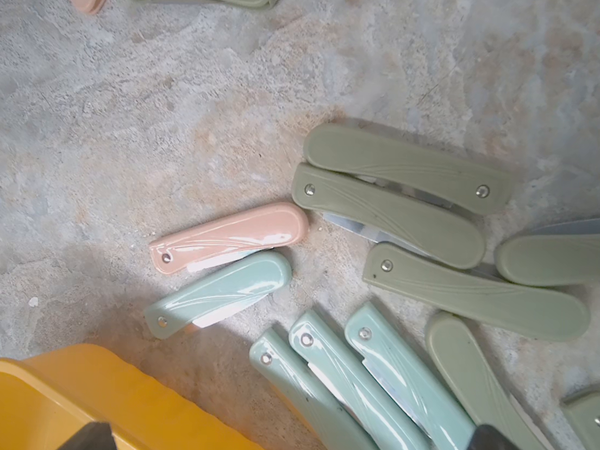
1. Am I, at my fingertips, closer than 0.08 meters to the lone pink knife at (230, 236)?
Nope
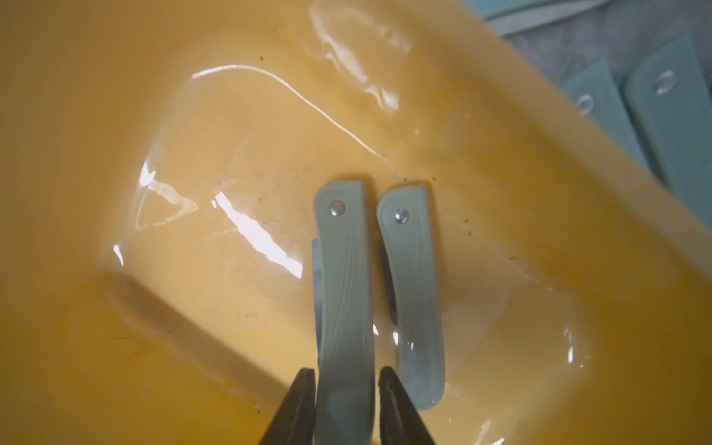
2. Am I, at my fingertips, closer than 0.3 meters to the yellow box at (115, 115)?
Yep
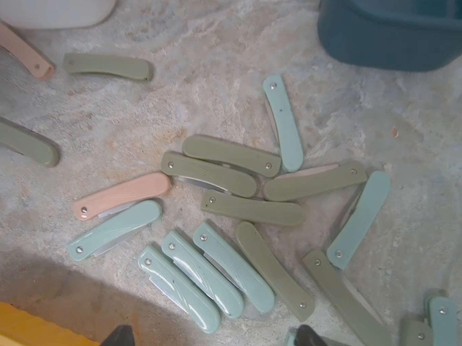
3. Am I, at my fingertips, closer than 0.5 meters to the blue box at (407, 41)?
Yep
